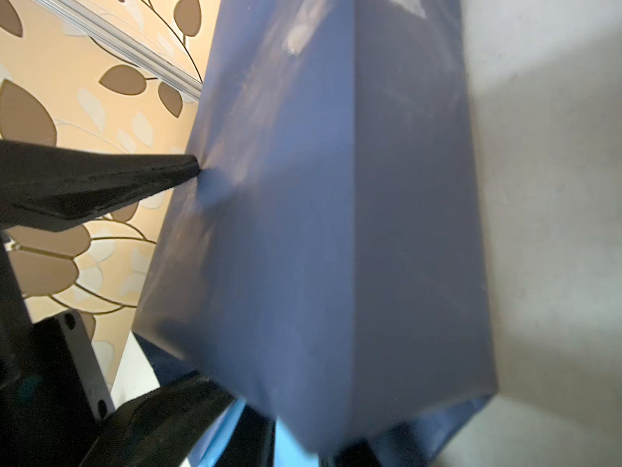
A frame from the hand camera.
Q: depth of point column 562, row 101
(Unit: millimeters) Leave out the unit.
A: 84
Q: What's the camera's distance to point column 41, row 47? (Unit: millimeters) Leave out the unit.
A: 498
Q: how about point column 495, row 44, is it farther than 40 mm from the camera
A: yep
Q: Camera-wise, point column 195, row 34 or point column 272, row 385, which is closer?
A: point column 272, row 385
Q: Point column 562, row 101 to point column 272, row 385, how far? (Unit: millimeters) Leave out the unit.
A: 113
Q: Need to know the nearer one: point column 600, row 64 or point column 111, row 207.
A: point column 600, row 64
